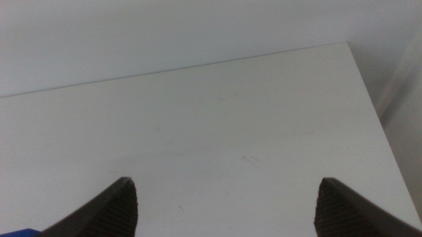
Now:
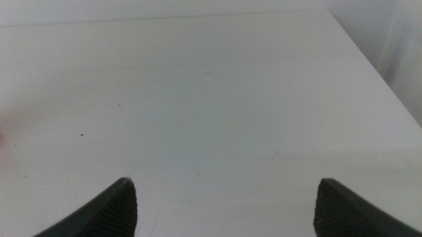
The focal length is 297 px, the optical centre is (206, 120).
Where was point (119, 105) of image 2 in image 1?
[184, 211]
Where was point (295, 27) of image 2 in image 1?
[318, 78]
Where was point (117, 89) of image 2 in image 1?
[176, 189]
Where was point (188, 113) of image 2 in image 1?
[243, 220]
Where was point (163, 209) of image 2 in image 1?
out of view
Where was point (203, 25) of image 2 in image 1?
[229, 78]
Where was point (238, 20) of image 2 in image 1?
[261, 66]
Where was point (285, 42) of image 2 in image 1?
[311, 106]
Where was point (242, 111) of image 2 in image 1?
[287, 216]
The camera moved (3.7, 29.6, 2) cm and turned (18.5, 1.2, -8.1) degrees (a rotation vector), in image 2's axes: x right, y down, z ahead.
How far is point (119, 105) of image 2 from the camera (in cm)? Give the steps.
In image 1: (184, 211)
Lens distortion: small
Without the rotation = (184, 211) rotated by (-18.5, -1.2, 8.1) degrees = (151, 327)
Shift in y = 327 − 105 = 222 px
Pixels from centre = 327 − 120 = 207 px
Depth = (focal length × move down − pixels from centre × move ahead) ÷ shift = (297 × 29.6 − 207 × 2) ÷ 222 = (8791.2 − 414) ÷ 222 = 8377.2 ÷ 222 = 37.7 cm
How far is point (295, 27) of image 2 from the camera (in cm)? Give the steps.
In image 1: (318, 78)
Lens distortion: small
Without the rotation = (318, 78) rotated by (-18.5, -1.2, 8.1) degrees = (311, 190)
Shift in y = 190 − 27 = 163 px
Pixels from centre = 190 − 120 = 70 px
Depth = (focal length × move down − pixels from centre × move ahead) ÷ shift = (297 × 29.6 − 70 × 2) ÷ 163 = (8791.2 − 140) ÷ 163 = 8651.2 ÷ 163 = 53.1 cm
